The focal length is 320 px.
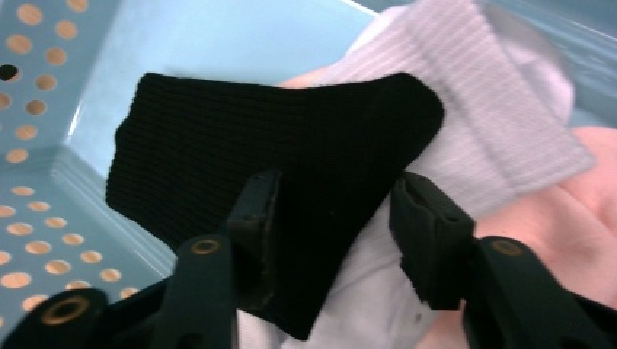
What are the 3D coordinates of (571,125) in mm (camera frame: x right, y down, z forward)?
(91, -17, 108)

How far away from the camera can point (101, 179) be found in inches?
7.14

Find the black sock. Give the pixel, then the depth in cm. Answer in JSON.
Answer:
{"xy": [255, 138], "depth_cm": 12.1}

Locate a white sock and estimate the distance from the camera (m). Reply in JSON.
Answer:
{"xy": [496, 95], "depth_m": 0.094}

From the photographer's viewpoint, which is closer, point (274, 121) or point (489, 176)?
point (489, 176)

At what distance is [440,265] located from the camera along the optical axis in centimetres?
6.9

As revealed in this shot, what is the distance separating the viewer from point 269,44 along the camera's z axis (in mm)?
147

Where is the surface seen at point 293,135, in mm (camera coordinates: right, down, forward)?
(-5, -14, 114)

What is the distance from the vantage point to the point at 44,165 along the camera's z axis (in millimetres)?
184

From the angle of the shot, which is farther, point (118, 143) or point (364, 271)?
point (118, 143)

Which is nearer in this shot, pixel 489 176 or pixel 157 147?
pixel 489 176

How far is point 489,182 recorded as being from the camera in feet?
0.32

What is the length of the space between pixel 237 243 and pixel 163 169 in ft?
0.28

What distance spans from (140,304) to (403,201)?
0.06 meters

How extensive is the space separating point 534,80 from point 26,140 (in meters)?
0.24

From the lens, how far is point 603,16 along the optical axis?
0.336 ft

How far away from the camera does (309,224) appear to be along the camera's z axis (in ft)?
0.32

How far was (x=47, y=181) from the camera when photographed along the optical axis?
0.602ft

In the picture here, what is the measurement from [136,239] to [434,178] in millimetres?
155
